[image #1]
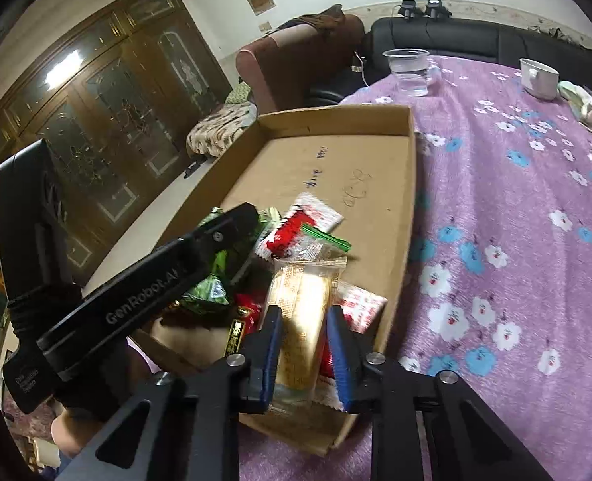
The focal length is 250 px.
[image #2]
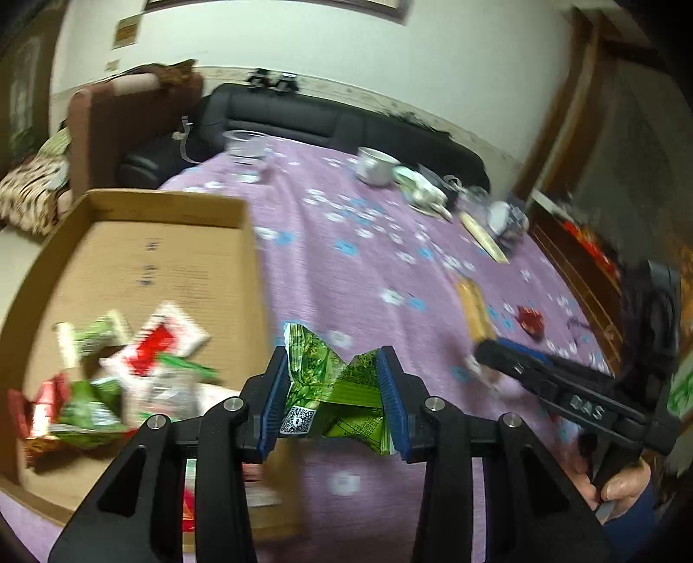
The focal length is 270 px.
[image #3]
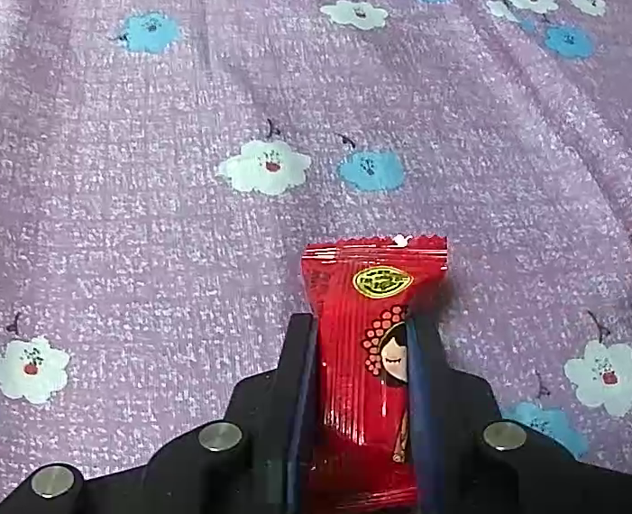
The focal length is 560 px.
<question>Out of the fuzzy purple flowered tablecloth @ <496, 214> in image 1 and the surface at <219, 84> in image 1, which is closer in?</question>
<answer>The nearer one is the fuzzy purple flowered tablecloth @ <496, 214> in image 1.</answer>
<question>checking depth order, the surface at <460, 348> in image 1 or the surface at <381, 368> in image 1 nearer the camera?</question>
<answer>The surface at <381, 368> in image 1 is in front.</answer>
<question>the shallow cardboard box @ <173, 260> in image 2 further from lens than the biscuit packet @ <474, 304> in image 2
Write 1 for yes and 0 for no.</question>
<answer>1</answer>
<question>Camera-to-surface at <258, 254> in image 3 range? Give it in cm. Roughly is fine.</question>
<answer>Around 15 cm.</answer>
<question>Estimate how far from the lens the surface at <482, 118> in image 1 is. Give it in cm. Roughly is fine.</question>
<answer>Somewhere near 22 cm.</answer>
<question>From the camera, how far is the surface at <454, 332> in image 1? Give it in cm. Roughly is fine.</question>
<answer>The depth is 11 cm.</answer>
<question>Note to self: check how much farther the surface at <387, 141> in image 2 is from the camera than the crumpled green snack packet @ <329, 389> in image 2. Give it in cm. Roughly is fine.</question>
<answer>Estimated 125 cm.</answer>
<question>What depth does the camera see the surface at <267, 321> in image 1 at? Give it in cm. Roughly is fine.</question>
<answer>The camera is 10 cm from the surface at <267, 321> in image 1.</answer>
